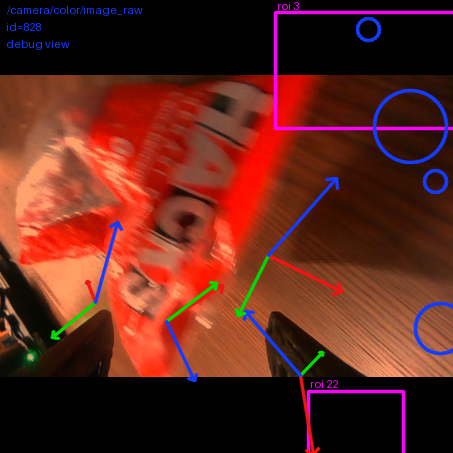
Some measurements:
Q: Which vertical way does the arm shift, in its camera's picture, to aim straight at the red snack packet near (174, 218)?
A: up
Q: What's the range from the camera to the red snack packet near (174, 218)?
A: 88 millimeters
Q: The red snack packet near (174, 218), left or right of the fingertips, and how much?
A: 5 millimeters left
